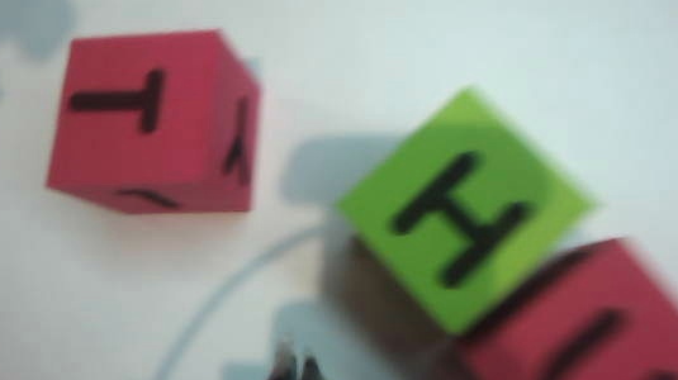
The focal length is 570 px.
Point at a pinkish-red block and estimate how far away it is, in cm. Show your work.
Location: (157, 137)
Endpoints: (57, 121), (256, 121)
Size in the image = 256 − 57 = 199 px
Actual size ≈ 6.7 cm
Distance from the camera = focal length × actual size ÷ size in the image = 570 × 6.7 ÷ 199 = 19.2 cm
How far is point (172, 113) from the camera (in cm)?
17.9
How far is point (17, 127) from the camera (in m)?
0.243
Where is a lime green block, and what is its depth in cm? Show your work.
Location: (464, 209)
Endpoints: (394, 274), (532, 148)
Size in the image = √((532 − 394)² + (274 − 148)²) = 187 px
Actual size ≈ 5.2 cm
Distance from the camera = focal length × actual size ÷ size in the image = 570 × 5.2 ÷ 187 = 15.9 cm
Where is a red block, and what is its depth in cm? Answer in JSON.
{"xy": [593, 364], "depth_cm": 14.4}
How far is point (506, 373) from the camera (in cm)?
14.6
